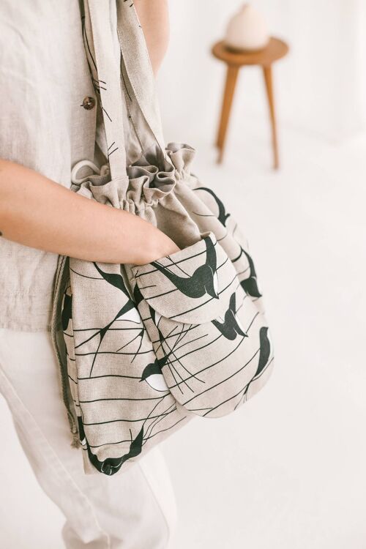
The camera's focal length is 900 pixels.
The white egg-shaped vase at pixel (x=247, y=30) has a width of 0.16 meters.
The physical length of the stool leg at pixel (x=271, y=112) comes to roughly 0.37 meters.
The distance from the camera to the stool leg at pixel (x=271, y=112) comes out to 3.35 meters.
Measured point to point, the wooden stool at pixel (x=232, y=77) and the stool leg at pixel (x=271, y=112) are 0.20 meters apart.
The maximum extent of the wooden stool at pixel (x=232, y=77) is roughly 0.41 meters.
